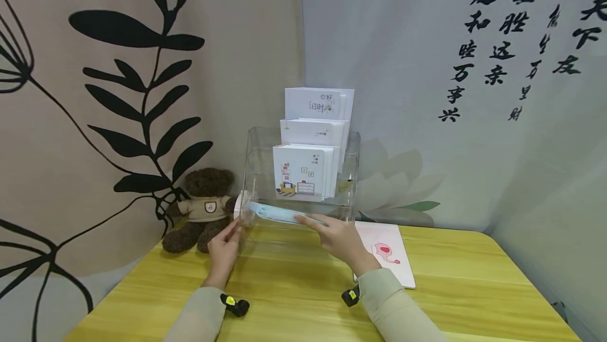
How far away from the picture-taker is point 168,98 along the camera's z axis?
1.897ft

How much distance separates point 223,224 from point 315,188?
0.296m

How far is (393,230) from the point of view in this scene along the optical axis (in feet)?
2.290

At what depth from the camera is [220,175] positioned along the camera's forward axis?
2.296 feet

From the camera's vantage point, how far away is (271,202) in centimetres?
80.8

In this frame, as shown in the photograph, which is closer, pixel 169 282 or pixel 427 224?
pixel 169 282

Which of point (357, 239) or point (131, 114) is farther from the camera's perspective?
point (131, 114)

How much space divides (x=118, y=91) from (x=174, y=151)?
0.197m

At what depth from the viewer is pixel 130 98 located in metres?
0.520

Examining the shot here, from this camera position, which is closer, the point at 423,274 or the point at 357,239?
the point at 357,239

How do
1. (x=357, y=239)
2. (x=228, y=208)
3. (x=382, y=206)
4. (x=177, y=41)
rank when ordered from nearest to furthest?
(x=357, y=239)
(x=177, y=41)
(x=228, y=208)
(x=382, y=206)

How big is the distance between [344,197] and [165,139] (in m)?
0.556

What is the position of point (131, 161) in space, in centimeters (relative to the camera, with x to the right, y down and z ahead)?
(-42.4, -2.7, 54.7)

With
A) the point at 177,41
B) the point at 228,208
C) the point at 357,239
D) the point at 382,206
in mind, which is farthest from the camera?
the point at 382,206

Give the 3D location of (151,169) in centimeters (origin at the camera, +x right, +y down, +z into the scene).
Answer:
(-41.3, -0.5, 60.2)

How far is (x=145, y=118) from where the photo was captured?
558 millimetres

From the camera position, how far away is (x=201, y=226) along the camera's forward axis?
26.48 inches

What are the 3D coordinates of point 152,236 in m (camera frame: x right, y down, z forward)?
(-0.419, 0.196, 0.615)

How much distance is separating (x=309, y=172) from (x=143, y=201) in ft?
1.408

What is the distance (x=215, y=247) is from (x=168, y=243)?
15.5 cm

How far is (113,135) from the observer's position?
52.3cm

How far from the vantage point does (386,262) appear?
593 millimetres

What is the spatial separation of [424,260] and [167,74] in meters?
0.831
